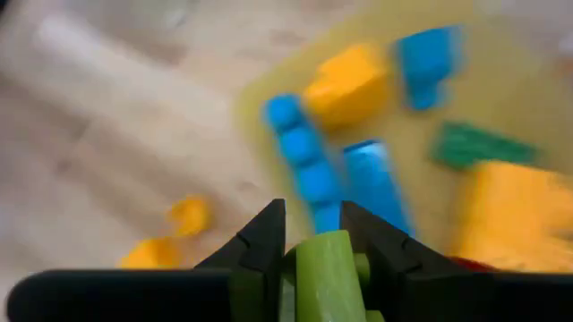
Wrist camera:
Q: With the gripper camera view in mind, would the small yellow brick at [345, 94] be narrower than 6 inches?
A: Yes.
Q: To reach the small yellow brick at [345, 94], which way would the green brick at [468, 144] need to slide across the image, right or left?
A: Left.
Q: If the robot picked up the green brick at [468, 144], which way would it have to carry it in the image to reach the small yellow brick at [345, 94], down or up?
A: Up.
